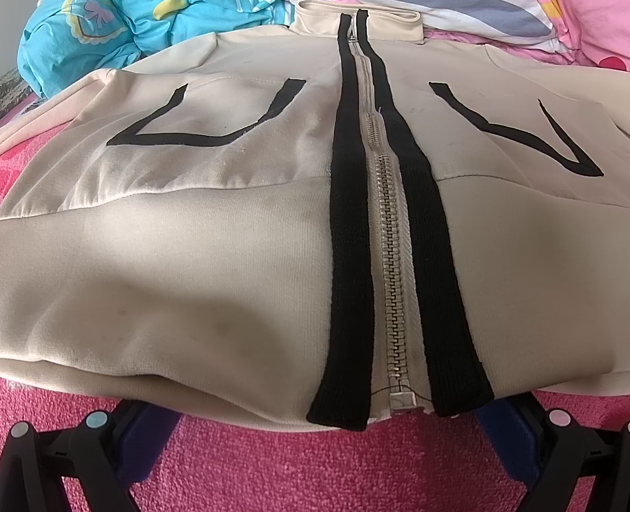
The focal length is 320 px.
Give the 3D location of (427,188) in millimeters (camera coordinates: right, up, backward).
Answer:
(41, 26, -113)

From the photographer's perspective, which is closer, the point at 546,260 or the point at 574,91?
the point at 546,260

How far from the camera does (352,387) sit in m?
0.08

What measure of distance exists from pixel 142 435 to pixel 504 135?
218 mm

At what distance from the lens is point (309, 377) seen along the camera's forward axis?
8.1cm

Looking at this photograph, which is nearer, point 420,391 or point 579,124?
point 420,391

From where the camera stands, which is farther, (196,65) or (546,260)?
(196,65)

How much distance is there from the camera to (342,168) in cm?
11.9

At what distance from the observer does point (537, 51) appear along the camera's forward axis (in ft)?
1.14

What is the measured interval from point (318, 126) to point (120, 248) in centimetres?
11.0

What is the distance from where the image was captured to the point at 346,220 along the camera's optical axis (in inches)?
4.23

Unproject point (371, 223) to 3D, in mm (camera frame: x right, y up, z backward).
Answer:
(19, 11, -107)

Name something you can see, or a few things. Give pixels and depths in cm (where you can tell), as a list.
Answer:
- cream jacket (202, 256): 10.5 cm
- pink fleece blanket (326, 495): 9.3 cm
- bunched blue cloth (117, 20)
- collar (357, 20): 36.6 cm

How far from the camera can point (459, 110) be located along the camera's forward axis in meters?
0.18

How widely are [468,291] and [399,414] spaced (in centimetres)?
4.3

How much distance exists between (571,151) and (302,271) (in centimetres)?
22.9

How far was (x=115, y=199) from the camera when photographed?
0.411ft

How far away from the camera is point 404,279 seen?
9.6 centimetres
